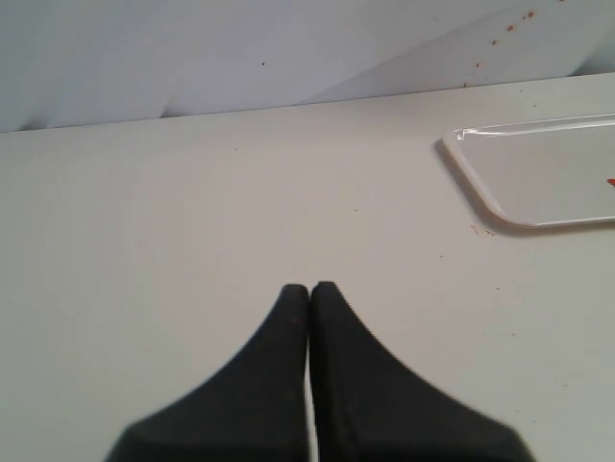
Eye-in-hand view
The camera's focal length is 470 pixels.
Give the pixel coordinates of the tray.
(500, 182)
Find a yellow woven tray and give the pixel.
Yellow woven tray not found
At what distance from the camera does pixel (55, 17) appear? Report lengths in centimeters. Round it. Spell it out.
Fifty-five centimetres
